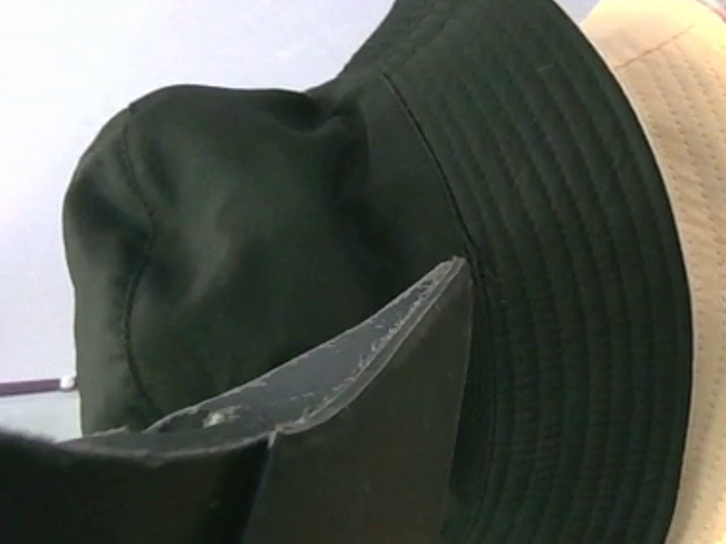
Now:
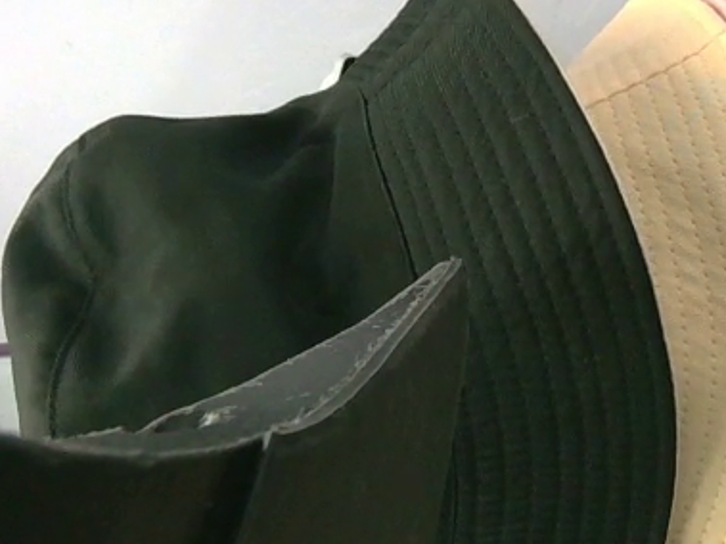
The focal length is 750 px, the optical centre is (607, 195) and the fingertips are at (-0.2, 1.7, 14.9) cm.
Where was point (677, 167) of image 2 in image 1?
[679, 127]
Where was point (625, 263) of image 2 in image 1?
[653, 205]
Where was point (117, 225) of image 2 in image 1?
[177, 173]
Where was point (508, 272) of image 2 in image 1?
[543, 199]
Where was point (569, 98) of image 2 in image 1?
[600, 60]
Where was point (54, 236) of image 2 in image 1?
[114, 186]
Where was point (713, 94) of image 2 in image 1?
[705, 65]
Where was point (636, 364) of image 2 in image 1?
[661, 294]
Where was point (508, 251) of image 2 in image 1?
[542, 180]
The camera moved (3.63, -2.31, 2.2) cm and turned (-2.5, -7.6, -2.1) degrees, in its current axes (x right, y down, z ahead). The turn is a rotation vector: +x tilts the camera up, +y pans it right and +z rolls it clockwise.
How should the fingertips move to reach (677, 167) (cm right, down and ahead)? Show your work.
Same point in image 1: (679, 127)
Lens distortion: small
Without the rotation = (679, 127) rotated by (2.5, 7.6, 2.1) degrees = (785, 97)
Disparity in x = 785 - 677 = 108 px
Pixels from centre = 785 - 607 = 178 px
Depth = (focal length × move right - pixels from centre × move ahead) / disparity = (750 × 3.63 - 178 × 2.2) / 108 = (2722.5 - 391.6) / 108 = 2330.9 / 108 = 21.6 cm
Right of the camera = (x - centre x) × depth / focal length = (677 - 607) × 21.6 / 750 = 2.0 cm
Down from the camera = (y - centre y) × depth / focal length = (167 - 195) × 21.6 / 750 = -0.8 cm
From the fingertips = (right, down, depth) - fingertips = (2.0, -0.8, 21.6) - (-0.2, 1.7, 14.9) = (2.2, -2.5, 6.7) cm
Between the fingers? no
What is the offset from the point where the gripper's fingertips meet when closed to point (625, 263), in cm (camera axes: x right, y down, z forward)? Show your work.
Same point in image 1: (653, 205)
Lens distortion: small
Without the rotation = (653, 205) rotated by (2.5, 7.6, 2.1) degrees = (754, 176)
Disparity in x = 754 - 625 = 129 px
Pixels from centre = 754 - 607 = 147 px
Depth = (focal length × move right - pixels from centre × move ahead) / disparity = (750 × 3.63 - 147 × 2.2) / 129 = (2722.5 - 323.4) / 129 = 2399.1 / 129 = 18.6 cm
Right of the camera = (x - centre x) × depth / focal length = (625 - 607) × 18.6 / 750 = 0.4 cm
Down from the camera = (y - centre y) × depth / focal length = (263 - 195) × 18.6 / 750 = 1.7 cm
From the fingertips = (right, down, depth) - fingertips = (0.4, 1.7, 18.6) - (-0.2, 1.7, 14.9) = (0.6, 0.0, 3.7) cm
Between the fingers? no
